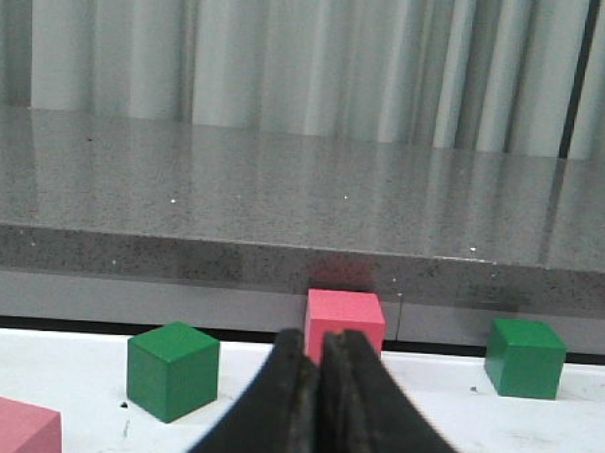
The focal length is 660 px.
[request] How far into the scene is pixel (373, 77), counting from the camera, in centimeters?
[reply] roughly 117.0 cm
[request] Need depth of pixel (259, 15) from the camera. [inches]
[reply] roughly 45.1 in
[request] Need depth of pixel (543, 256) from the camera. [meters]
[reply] roughly 0.601 m
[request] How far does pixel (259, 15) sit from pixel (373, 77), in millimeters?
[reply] roughly 225 mm
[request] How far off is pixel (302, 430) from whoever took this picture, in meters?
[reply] roughly 0.090 m
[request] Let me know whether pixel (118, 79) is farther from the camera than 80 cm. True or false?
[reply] true
